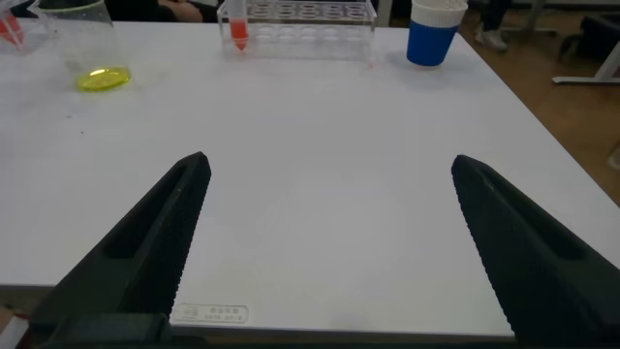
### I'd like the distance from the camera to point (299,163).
~13.1 in

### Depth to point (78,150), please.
~13.4 in

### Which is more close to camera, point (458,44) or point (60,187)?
point (60,187)

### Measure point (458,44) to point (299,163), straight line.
~17.2 in

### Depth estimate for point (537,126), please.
~15.4 in

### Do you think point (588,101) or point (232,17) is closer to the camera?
point (232,17)

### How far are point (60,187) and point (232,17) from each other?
~13.1 in

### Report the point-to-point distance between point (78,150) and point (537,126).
~21.3 in

